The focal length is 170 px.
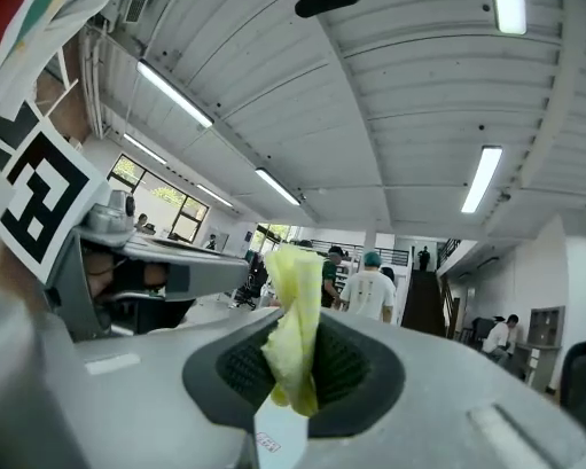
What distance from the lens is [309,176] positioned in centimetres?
298.9

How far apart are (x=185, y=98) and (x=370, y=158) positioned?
7.745ft

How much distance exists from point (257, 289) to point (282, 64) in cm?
441.6

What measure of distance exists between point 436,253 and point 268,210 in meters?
7.174

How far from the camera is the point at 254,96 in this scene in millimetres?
1683

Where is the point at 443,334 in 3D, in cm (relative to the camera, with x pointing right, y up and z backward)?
(424.0, -295.0, -365.8)

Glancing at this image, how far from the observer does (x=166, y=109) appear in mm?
2111

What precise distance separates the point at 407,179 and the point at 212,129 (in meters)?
3.014

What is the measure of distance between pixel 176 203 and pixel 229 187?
213.7 cm

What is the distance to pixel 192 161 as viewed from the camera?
11.853 feet

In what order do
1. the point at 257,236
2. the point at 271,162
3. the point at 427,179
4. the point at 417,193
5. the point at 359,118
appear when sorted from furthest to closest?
1. the point at 257,236
2. the point at 271,162
3. the point at 417,193
4. the point at 427,179
5. the point at 359,118

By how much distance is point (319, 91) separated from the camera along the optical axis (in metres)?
1.428

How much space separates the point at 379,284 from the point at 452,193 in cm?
203.0

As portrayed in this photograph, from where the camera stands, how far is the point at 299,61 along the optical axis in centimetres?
116.5

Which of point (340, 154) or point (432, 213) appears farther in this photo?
point (432, 213)

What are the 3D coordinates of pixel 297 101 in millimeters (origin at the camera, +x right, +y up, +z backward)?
(43, 1483, -1624)

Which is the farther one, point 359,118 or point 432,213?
point 432,213

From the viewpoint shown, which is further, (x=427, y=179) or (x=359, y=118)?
(x=427, y=179)

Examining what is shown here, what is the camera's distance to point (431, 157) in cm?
167.1

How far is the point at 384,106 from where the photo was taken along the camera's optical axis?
1.336 metres

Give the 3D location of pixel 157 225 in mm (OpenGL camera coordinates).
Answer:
(-4222, 225, -4651)

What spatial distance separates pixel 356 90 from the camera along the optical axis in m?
1.261

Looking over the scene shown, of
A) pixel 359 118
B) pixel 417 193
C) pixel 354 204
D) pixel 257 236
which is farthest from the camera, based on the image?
pixel 257 236
